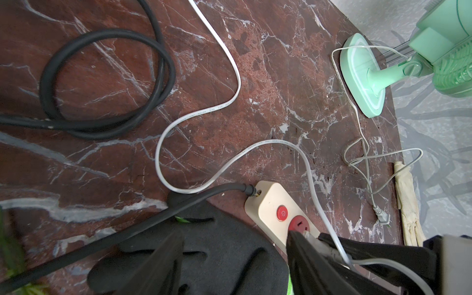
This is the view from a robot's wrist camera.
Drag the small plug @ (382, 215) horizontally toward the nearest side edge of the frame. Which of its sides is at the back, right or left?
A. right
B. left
B. left
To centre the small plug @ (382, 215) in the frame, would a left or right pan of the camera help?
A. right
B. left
A. right
